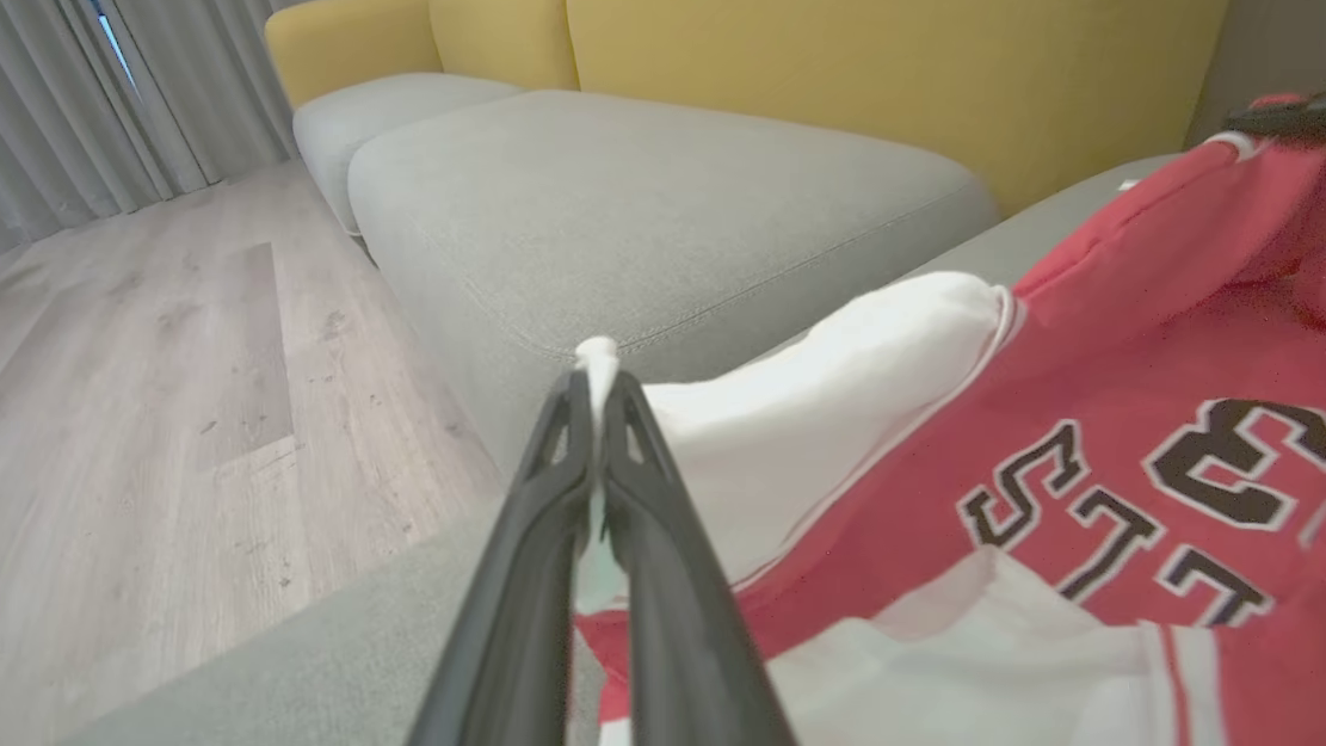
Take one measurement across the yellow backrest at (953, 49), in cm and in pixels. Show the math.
True size ≈ 109.8 cm
Edge pixels: (574, 49), (1212, 49)
Size in the image = 1212 − 574 = 638 px
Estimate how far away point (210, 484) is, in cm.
91.5
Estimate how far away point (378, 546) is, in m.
0.751
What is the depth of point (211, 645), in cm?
66.6
